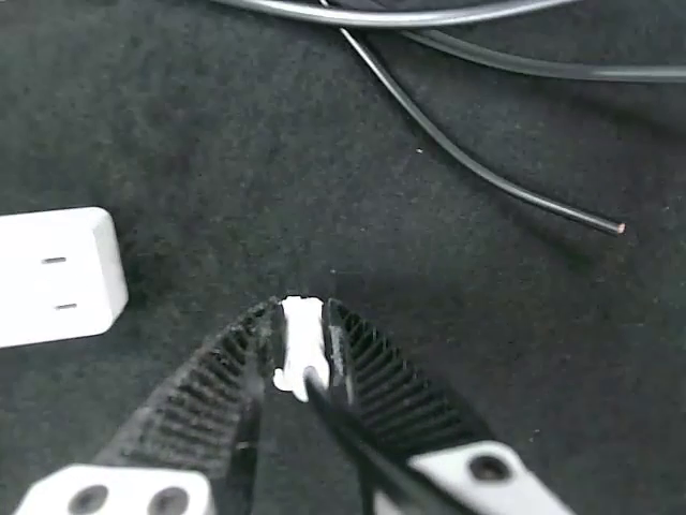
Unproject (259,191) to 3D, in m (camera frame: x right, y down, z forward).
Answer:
(-0.022, -0.017, 0.137)

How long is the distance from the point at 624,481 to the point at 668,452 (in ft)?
0.06

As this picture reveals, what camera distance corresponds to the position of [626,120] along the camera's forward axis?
0.14 meters

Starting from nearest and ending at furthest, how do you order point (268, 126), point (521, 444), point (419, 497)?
1. point (419, 497)
2. point (268, 126)
3. point (521, 444)

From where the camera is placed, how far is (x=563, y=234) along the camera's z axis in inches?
5.88

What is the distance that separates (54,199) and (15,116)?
0.02 meters

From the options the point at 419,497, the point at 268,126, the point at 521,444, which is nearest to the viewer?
the point at 419,497

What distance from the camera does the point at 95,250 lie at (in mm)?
117

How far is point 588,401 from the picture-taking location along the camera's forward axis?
6.34 inches

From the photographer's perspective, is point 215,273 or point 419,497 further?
point 215,273

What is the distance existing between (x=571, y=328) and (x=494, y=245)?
0.04 m

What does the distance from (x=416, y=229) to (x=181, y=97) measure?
7.5 centimetres

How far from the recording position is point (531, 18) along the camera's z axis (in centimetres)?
13.6

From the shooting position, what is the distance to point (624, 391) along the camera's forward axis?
16.2 cm

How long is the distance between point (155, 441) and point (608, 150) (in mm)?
143

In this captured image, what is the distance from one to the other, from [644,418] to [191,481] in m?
0.16

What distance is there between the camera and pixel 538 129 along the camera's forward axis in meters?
0.14

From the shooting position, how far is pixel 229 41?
0.13 metres

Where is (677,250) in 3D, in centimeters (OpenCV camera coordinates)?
(10.8, 0.0, 15.5)

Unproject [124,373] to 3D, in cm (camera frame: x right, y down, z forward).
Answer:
(-6.2, 3.6, 14.2)

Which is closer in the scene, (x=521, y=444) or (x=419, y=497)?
(x=419, y=497)

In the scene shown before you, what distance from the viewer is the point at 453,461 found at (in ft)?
0.26

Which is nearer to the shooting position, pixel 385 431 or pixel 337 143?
pixel 385 431
